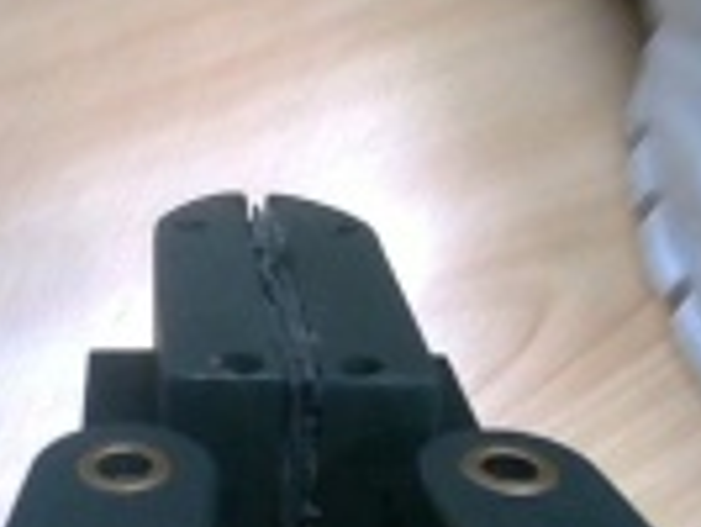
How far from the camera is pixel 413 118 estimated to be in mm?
208

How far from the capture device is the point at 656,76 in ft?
0.713

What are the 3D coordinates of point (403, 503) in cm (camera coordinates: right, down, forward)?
(0.3, 1.7, 8.1)

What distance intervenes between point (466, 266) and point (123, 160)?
0.059 meters

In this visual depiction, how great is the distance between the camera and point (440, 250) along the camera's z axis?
195 mm

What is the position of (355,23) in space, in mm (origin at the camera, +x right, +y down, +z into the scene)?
(0, -44, 215)

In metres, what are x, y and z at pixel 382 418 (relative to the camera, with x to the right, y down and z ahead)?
(0.002, 0.011, 0.084)

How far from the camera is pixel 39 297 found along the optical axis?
166mm

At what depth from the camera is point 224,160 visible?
0.190 metres

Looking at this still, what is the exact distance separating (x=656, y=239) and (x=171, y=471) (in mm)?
147

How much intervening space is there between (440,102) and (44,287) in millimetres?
83

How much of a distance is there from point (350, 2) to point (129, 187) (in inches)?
2.46

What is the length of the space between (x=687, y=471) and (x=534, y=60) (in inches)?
3.23

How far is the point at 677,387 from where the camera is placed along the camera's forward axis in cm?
19.7

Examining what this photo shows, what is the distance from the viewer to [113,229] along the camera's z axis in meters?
0.176

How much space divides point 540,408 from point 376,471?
0.105 m

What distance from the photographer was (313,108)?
0.202 metres

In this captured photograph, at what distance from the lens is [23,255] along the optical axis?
169mm
